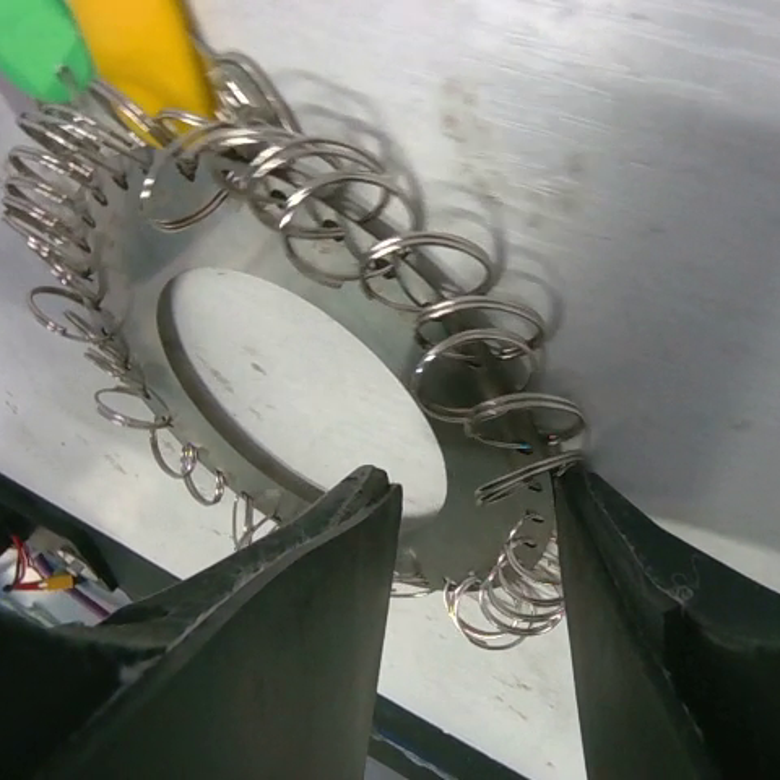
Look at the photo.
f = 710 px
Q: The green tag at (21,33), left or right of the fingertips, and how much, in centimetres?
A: 8.0 centimetres to the left to line up with the green tag at (21,33).
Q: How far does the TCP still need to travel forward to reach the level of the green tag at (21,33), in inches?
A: About 1.8 inches, forward only.
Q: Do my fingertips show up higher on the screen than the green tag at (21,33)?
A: No.
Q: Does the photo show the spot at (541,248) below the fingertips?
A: No.
